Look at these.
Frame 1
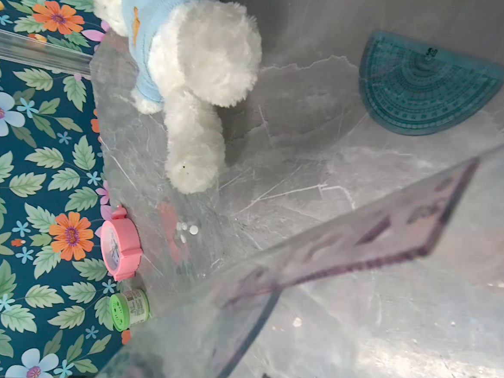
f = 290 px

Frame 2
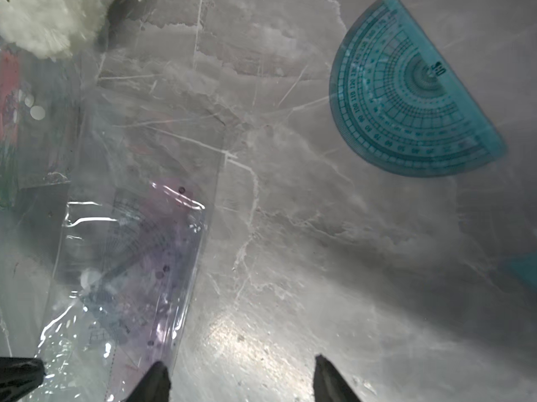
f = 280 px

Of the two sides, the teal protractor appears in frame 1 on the right.
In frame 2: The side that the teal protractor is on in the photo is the right.
